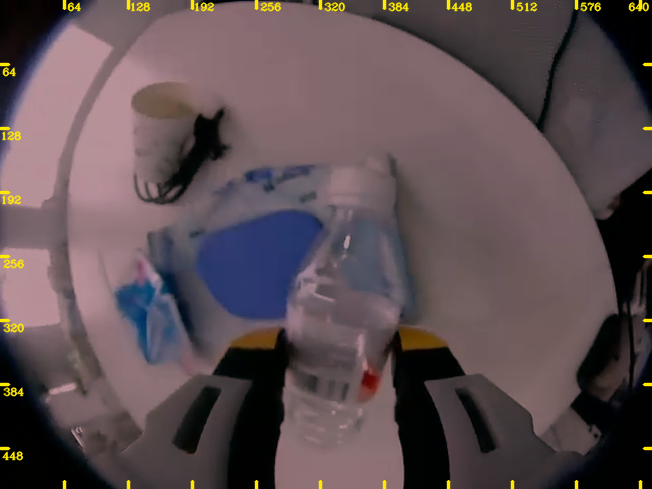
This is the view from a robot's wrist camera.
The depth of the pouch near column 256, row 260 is 140 millimeters.
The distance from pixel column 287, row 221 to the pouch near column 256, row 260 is 35 millimeters.
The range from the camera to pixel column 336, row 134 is 144 millimeters.
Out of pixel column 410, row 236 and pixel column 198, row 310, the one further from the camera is pixel column 198, row 310.
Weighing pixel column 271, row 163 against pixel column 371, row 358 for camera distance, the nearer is pixel column 371, row 358.
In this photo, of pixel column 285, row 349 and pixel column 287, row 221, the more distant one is pixel column 287, row 221.
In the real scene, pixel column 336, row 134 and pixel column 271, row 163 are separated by 54 millimeters, point to point.
